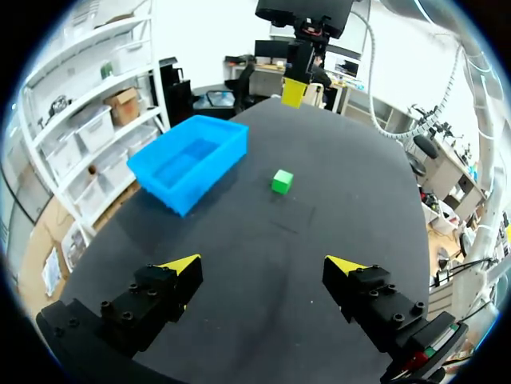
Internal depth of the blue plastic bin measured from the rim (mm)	68
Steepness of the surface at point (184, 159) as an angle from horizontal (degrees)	3
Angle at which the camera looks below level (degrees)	48
